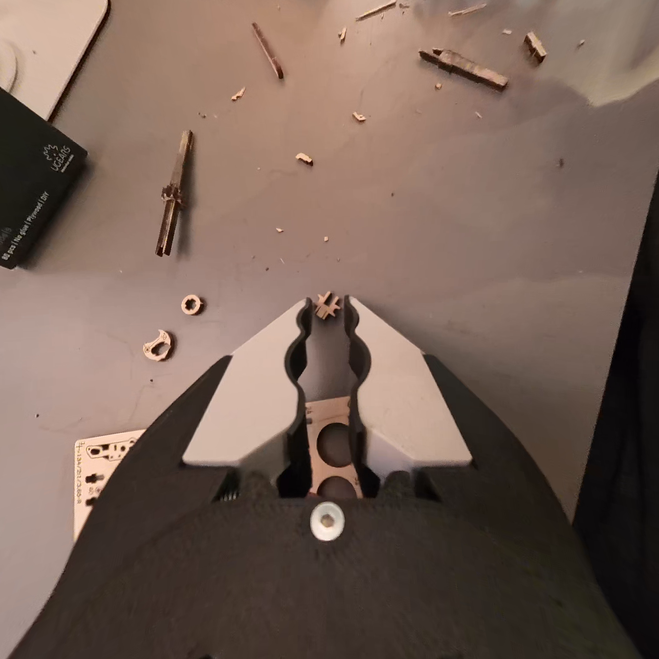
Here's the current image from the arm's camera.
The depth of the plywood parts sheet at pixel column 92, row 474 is 16 cm.
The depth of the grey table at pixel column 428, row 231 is 16 cm.
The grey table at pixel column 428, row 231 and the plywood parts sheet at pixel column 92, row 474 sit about 23 cm from each other.
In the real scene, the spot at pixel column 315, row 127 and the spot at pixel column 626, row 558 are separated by 28 cm, point to point.
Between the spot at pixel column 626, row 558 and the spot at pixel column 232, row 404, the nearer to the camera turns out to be the spot at pixel column 232, row 404.
